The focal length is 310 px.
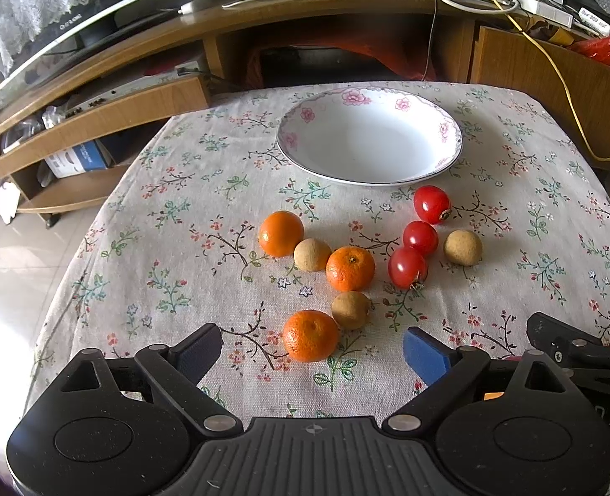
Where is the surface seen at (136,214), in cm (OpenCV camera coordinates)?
(-17.4, -3.6, 29.1)

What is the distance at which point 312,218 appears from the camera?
0.888 feet

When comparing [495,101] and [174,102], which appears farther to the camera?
[174,102]

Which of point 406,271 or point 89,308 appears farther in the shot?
point 89,308

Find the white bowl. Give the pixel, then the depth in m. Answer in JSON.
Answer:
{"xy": [369, 139], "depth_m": 0.322}

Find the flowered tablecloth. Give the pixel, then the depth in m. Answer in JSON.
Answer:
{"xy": [168, 227], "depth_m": 0.277}

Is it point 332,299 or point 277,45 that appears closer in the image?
point 332,299

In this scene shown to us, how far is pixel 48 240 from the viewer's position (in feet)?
2.459

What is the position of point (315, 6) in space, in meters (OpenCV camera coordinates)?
(0.012, -0.337, 0.340)

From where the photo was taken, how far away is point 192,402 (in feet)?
0.220

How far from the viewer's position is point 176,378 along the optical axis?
0.078m

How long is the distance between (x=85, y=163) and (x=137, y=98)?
362 mm

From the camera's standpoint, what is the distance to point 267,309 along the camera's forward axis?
221 mm

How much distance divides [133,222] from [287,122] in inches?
7.53

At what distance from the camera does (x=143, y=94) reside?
40.7cm

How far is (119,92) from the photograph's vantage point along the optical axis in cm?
44.6

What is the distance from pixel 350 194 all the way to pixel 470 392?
229 mm

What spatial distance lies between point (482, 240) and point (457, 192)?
58 millimetres

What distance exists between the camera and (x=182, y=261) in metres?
0.253
